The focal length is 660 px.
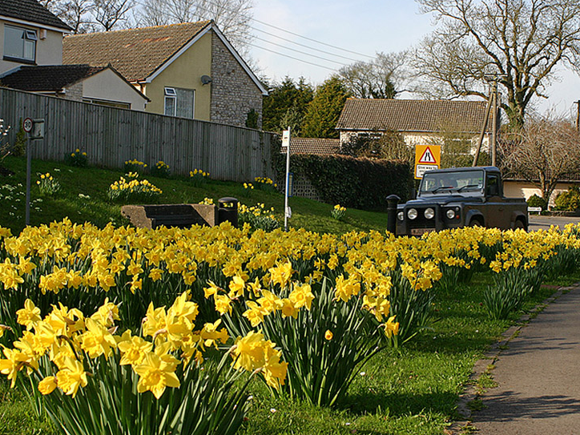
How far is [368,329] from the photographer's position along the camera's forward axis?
18.1 feet

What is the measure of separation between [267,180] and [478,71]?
32318 mm

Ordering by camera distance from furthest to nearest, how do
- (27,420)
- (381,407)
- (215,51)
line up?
(215,51), (381,407), (27,420)

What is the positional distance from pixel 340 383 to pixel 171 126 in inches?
642

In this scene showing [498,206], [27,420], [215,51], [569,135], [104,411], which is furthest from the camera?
[569,135]

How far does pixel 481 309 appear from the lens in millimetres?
7824

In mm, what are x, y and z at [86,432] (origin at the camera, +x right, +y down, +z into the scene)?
(-898, 949, 2883)

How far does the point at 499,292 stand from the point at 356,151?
39.0 metres

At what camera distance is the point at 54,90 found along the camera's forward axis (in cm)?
2223

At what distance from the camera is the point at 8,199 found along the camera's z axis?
1183cm

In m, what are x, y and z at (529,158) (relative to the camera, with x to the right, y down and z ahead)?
(15.92, -3.95, 44.17)

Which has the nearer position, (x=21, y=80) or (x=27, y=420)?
(x=27, y=420)

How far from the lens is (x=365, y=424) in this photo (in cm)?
396

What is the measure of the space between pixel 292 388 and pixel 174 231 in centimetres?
392

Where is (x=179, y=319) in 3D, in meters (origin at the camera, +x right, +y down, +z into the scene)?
(-0.46, 0.42, 2.72)

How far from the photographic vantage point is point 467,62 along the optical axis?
157 ft

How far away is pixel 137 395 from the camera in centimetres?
273

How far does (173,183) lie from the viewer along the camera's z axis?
17.2m

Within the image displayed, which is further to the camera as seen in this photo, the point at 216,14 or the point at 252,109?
the point at 216,14

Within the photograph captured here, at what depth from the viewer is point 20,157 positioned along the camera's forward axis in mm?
15331

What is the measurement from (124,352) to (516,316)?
5.78 meters

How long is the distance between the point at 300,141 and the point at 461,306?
142 ft

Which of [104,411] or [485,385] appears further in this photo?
[485,385]
